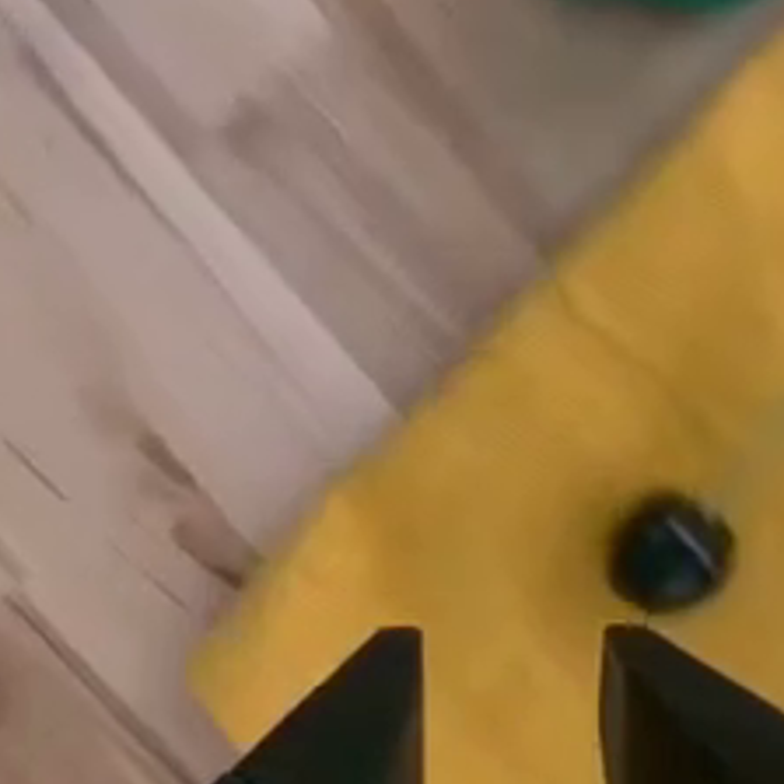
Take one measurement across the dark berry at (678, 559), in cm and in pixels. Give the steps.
True span ≈ 2.2 cm
Edge pixels: (618, 529), (721, 581)
Span in pixels = √((721 − 618)² + (581 − 529)²) = 115 px
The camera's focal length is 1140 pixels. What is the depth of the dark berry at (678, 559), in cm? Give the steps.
Depth = focal length × true span ÷ span in pixels = 1140 × 2.2 ÷ 115 = 21.8 cm
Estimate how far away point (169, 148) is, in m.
0.25
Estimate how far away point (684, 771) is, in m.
0.08
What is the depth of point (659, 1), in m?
0.22
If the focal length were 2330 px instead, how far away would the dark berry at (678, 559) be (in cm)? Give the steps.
Depth = focal length × true span ÷ span in pixels = 2330 × 2.2 ÷ 115 = 44.6 cm
